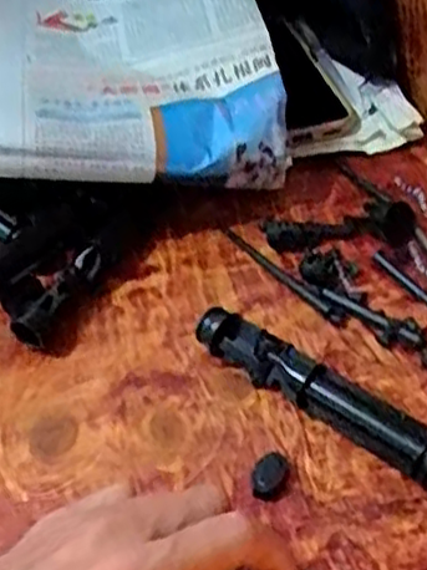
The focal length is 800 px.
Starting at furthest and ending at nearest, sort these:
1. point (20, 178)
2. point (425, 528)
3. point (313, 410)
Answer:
1. point (20, 178)
2. point (313, 410)
3. point (425, 528)

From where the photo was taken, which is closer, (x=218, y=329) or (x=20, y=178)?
(x=218, y=329)

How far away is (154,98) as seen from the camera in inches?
18.92

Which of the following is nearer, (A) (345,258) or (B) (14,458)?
(B) (14,458)

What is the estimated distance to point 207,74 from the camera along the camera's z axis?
49.5 cm

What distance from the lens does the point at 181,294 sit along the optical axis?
1.483ft

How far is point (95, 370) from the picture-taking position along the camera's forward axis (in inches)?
16.42

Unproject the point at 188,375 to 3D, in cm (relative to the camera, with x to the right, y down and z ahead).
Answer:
(-1.3, 4.7, 41.0)

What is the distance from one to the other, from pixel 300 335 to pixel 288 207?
0.091 m

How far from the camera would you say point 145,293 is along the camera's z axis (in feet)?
1.487

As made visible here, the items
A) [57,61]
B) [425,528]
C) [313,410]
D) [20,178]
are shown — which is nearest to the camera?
[425,528]

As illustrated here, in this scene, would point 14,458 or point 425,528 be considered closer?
point 425,528

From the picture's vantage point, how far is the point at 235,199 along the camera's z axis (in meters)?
0.477

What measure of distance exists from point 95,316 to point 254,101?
6.11 inches

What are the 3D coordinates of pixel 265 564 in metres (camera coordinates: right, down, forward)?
(0.020, 0.107, 0.299)

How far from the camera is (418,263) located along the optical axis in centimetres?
43.7

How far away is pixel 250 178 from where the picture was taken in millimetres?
475

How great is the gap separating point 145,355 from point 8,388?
0.074m

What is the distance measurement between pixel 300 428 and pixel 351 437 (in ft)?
0.080

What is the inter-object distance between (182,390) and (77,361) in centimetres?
6.1

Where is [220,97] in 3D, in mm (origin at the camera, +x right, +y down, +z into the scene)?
(4, -110, 480)

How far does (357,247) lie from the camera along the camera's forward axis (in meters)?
0.455

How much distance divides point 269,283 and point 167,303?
0.058 metres
